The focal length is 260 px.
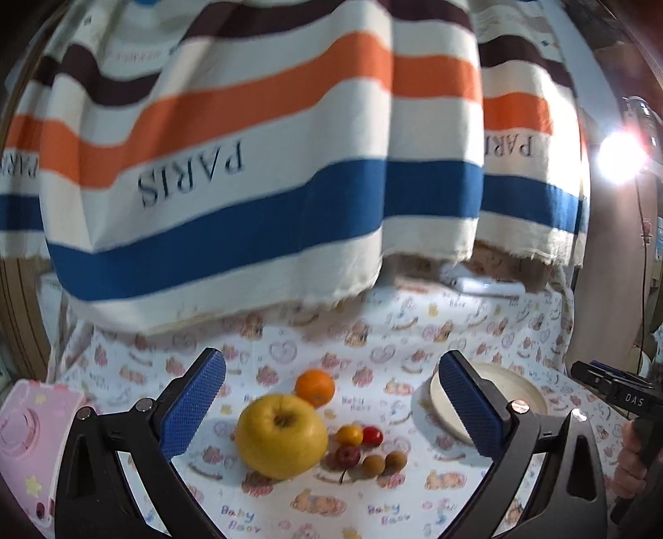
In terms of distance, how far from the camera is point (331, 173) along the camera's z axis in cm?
19.3

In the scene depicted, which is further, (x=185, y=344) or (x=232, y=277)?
(x=185, y=344)

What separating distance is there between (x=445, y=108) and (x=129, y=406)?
546mm

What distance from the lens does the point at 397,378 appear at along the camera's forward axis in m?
0.350

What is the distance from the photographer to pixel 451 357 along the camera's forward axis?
98 mm

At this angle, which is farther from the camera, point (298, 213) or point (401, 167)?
point (401, 167)

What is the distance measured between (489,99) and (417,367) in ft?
1.507

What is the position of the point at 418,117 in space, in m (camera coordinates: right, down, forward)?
(0.099, -0.177, 0.231)

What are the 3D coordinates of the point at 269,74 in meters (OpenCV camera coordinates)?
(-0.064, -0.216, 0.202)

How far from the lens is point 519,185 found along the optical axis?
0.277 m

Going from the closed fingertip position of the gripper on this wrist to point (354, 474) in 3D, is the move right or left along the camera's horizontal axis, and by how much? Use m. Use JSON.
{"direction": "right", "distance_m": 0.025}

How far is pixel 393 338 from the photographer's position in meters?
0.326

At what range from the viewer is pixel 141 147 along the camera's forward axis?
0.178m

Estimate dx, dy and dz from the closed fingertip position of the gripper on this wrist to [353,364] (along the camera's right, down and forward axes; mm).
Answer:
(32, 83, 197)

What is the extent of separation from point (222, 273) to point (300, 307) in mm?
106

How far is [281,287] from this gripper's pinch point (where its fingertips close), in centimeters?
13.1

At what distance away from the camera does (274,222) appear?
0.235 meters

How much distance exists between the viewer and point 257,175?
226 millimetres

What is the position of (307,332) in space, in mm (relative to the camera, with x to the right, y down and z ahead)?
(-28, 69, 311)

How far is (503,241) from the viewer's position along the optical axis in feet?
1.072

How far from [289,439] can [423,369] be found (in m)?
0.256

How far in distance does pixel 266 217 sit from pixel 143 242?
14.4 centimetres

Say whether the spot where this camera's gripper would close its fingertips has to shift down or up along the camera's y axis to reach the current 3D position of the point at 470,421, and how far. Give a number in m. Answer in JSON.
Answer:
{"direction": "down", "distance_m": 0.019}

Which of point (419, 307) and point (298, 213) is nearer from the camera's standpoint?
point (298, 213)

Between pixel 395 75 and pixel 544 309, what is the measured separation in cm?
49.5
